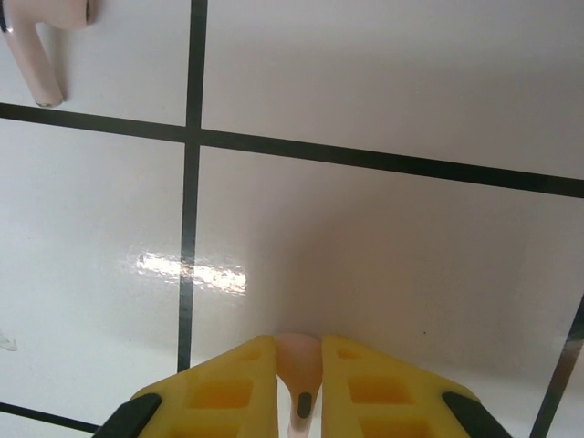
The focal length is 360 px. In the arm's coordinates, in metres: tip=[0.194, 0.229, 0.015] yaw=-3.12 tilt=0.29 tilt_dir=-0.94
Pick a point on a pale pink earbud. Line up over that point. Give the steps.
Pale pink earbud: at (21, 15)
Where the gripper would land: (299, 355)
Offset right in the image ≈ -0.057 m
Offset up in the image ≈ 0.082 m
Image right, in the arm's axes = (cos(yaw), sin(yaw)) = (cos(-3.12), sin(-3.12)) = (-1.000, -0.022)
Image up, in the arm's axes = (-sin(yaw), cos(yaw)) = (0.022, -1.000)
Move = offset right * image right + offset up * image up = -0.057 * (-1.000, -0.022) + 0.082 * (0.022, -1.000) = (0.059, -0.081) m
Target = tip + move = (0.194, 0.229) + (0.059, -0.081) = (0.253, 0.148) m
Distance to move = sqrt(0.059^2 + (-0.081)^2) = 0.100 m
Lined up already (within 0.02 m)? 0.100 >= 0.02, so no
